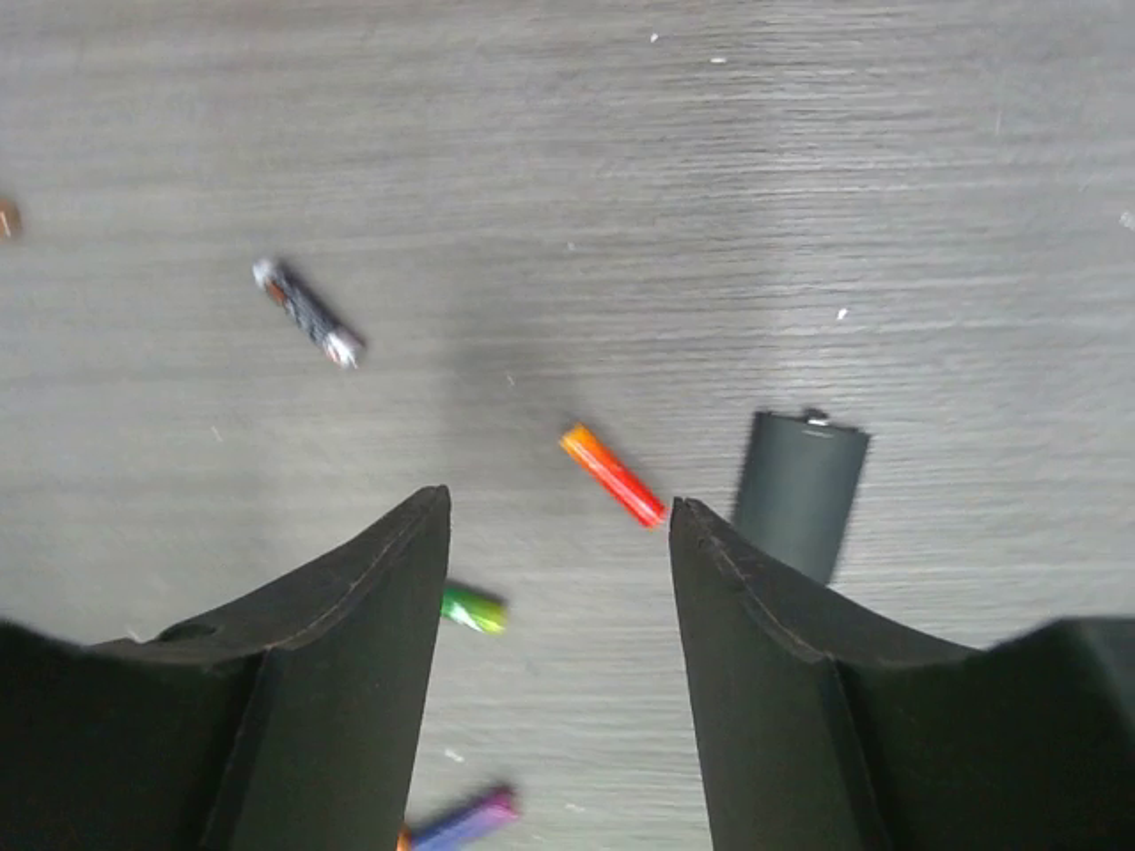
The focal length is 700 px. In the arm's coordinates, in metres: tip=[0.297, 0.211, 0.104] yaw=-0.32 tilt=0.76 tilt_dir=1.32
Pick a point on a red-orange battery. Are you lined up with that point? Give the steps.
Red-orange battery: pixel (580, 444)
Where the gripper would land, going straight down: (578, 449)
Error right in the picture ≈ 0.001 m
Error up in the picture ≈ 0.001 m
Picture right, in the arm's axes = (cos(yaw), sin(yaw)) = (cos(-0.32), sin(-0.32)) = (0.949, -0.315)
Picture up, in the arm's axes = (-sin(yaw), cos(yaw)) = (0.315, 0.949)
Move = error right · picture right + error up · picture up = 0.001 · (0.949, -0.315) + 0.001 · (0.315, 0.949) = (0.001, 0.001) m
Target = tip + move = (0.297, 0.211) + (0.001, 0.001) = (0.298, 0.212) m
Distance to move = √(0.001² + 0.001²) = 0.001 m
Lined up (within 0.02 m)? 0.001 < 0.02, so yes
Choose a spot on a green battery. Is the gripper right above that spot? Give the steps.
Green battery: pixel (483, 612)
Where the gripper would land, going straight down: (578, 449)
Error right in the picture ≈ -0.032 m
Error up in the picture ≈ -0.058 m
Picture right, in the arm's axes = (cos(yaw), sin(yaw)) = (cos(-0.32), sin(-0.32)) = (0.949, -0.315)
Picture up, in the arm's axes = (-sin(yaw), cos(yaw)) = (0.315, 0.949)
Move = error right · picture right + error up · picture up = -0.032 · (0.949, -0.315) + (-0.058) · (0.315, 0.949) = (-0.049, -0.045) m
Target = tip + move = (0.297, 0.211) + (-0.049, -0.045) = (0.248, 0.166) m
Distance to move = √((-0.049)² + (-0.045)²) = 0.067 m
Lined up (within 0.02 m)? 0.067 ≥ 0.02, so no
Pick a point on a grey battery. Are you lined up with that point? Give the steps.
Grey battery: pixel (273, 275)
Where the gripper would land, going straight down: (578, 449)
Error right in the picture ≈ -0.100 m
Error up in the picture ≈ 0.056 m
Picture right, in the arm's axes = (cos(yaw), sin(yaw)) = (cos(-0.32), sin(-0.32)) = (0.949, -0.315)
Picture up, in the arm's axes = (-sin(yaw), cos(yaw)) = (0.315, 0.949)
Move = error right · picture right + error up · picture up = -0.100 · (0.949, -0.315) + 0.056 · (0.315, 0.949) = (-0.077, 0.085) m
Target = tip + move = (0.297, 0.211) + (-0.077, 0.085) = (0.220, 0.296) m
Distance to move = √((-0.077)² + 0.085²) = 0.115 m
Lined up (within 0.02 m)? 0.115 ≥ 0.02, so no
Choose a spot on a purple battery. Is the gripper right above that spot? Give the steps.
Purple battery: pixel (493, 811)
Where the gripper would land, going straight down: (578, 449)
Error right in the picture ≈ -0.030 m
Error up in the picture ≈ -0.134 m
Picture right, in the arm's axes = (cos(yaw), sin(yaw)) = (cos(-0.32), sin(-0.32)) = (0.949, -0.315)
Picture up, in the arm's axes = (-sin(yaw), cos(yaw)) = (0.315, 0.949)
Move = error right · picture right + error up · picture up = -0.030 · (0.949, -0.315) + (-0.134) · (0.315, 0.949) = (-0.071, -0.118) m
Target = tip + move = (0.297, 0.211) + (-0.071, -0.118) = (0.226, 0.093) m
Distance to move = √((-0.071)² + (-0.118)²) = 0.138 m
Lined up (within 0.02 m)? 0.138 ≥ 0.02, so no
